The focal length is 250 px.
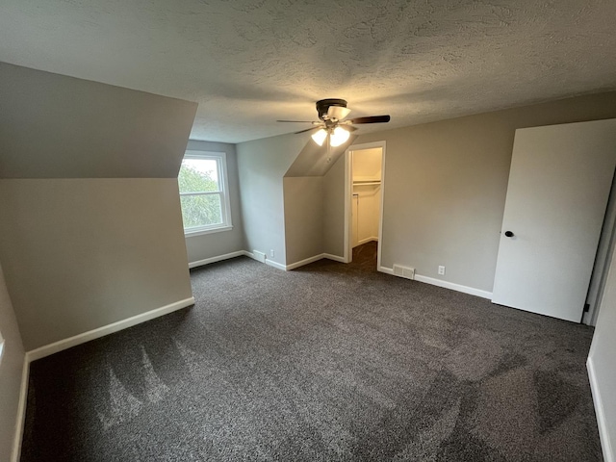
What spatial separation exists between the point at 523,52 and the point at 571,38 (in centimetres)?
19

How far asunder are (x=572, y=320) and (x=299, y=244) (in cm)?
345

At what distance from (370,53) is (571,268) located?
9.38ft

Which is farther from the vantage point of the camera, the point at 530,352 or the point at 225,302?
the point at 225,302

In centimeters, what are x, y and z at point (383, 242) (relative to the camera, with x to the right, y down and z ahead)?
(118, 17, 397)

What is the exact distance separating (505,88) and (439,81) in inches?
25.1

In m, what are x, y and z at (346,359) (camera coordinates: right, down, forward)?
(0.33, 1.09, 2.16)

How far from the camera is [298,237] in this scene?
4406 mm

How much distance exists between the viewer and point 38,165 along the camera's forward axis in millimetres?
2039

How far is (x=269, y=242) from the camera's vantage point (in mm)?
4508

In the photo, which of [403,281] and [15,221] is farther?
[403,281]

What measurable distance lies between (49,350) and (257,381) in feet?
6.50

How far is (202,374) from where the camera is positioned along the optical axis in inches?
79.1

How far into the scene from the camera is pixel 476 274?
3.18m

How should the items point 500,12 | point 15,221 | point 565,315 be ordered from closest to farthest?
1. point 500,12
2. point 15,221
3. point 565,315

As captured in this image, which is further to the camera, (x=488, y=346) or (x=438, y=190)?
(x=438, y=190)

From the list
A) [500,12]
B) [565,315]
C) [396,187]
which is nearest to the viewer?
[500,12]

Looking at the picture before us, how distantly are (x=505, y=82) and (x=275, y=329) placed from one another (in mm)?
2873

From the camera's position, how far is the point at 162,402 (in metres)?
1.76

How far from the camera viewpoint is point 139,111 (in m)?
2.07

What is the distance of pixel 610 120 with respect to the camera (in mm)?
2188

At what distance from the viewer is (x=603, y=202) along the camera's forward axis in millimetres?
2307

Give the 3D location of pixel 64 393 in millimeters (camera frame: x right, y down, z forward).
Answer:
(-1764, 1177, 1850)
